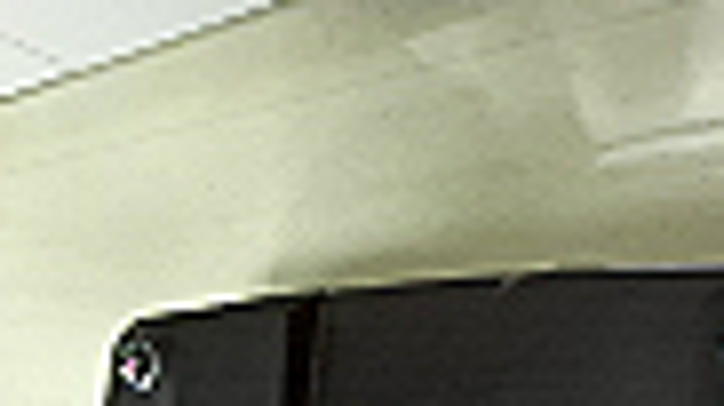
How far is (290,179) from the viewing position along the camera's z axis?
102.7 centimetres

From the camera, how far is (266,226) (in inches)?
40.64

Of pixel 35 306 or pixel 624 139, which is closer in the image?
pixel 624 139

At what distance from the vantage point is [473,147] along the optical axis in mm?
894

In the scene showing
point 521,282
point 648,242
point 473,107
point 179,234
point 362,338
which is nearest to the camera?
point 521,282

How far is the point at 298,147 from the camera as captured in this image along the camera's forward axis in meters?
1.03

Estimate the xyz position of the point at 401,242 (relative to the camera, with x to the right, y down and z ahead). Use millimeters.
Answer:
(49, 52, 915)

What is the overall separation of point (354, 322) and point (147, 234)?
609 millimetres

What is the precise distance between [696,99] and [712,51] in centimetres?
5.1

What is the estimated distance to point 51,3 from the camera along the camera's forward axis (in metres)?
0.96

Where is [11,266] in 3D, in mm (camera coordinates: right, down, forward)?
(-679, 122, 1333)

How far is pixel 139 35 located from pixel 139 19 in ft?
0.18

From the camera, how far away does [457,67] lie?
3.039ft

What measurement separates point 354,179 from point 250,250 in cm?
19.3

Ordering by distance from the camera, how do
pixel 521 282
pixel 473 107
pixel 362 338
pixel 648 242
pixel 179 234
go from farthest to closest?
pixel 179 234
pixel 473 107
pixel 648 242
pixel 362 338
pixel 521 282

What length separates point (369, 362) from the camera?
0.64 m

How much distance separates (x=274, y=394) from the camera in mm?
622

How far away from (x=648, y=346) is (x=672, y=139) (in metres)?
0.37

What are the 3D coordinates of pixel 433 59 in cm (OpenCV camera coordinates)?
(8.8, -18.0, 94.6)

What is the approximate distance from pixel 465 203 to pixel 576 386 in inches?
16.11

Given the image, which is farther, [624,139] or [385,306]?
[624,139]

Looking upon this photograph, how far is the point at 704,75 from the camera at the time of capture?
78.9 centimetres

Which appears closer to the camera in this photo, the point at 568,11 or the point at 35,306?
the point at 568,11
